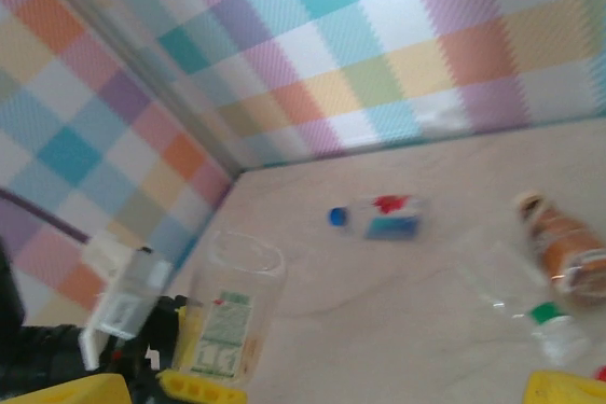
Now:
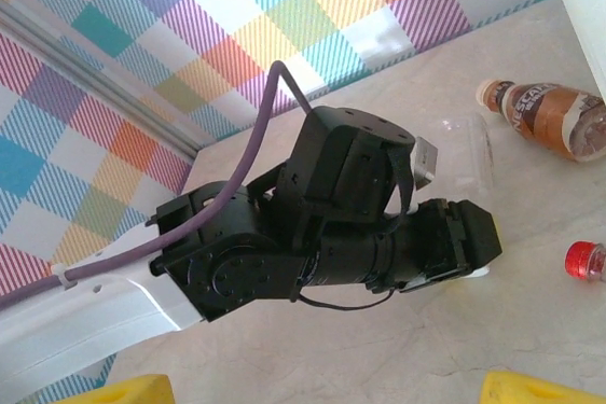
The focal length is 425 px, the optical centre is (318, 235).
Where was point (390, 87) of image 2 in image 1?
[443, 162]
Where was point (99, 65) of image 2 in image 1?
[171, 78]
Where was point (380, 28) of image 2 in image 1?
[444, 105]
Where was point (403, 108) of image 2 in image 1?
[453, 186]
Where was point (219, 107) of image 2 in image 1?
[273, 138]
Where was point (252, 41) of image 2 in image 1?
[321, 90]
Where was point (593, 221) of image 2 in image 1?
out of view
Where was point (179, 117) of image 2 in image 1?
[232, 139]
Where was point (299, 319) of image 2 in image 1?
[318, 367]
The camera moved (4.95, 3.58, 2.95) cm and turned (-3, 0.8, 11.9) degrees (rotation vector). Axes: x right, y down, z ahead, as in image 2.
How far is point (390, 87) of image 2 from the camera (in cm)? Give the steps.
Same point in image 1: (443, 162)
Lens distortion: small
Corrected for the turn = (443, 162) rotated by (3, -0.8, -11.9) degrees = (418, 115)
Parallax in x = 418 - 390 = 28 px
Pixels from centre = 418 - 318 = 100 px
Depth = (focal length · move right - pixels from centre · move ahead) / parallax = (425 · 4.95 - 100 · 2.95) / 28 = (2103.75 - 295) / 28 = 1808.75 / 28 = 64.6 cm
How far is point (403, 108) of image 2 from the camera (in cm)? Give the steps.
Same point in image 1: (453, 186)
Lens distortion: small
Corrected for the turn = (453, 186) rotated by (3, -0.8, -11.9) degrees = (432, 137)
Parallax in x = 432 - 403 = 29 px
Pixels from centre = 432 - 318 = 114 px
Depth = (focal length · move right - pixels from centre · move ahead) / parallax = (425 · 4.95 - 114 · 2.95) / 29 = (2103.75 - 336.3) / 29 = 1767.45 / 29 = 60.9 cm
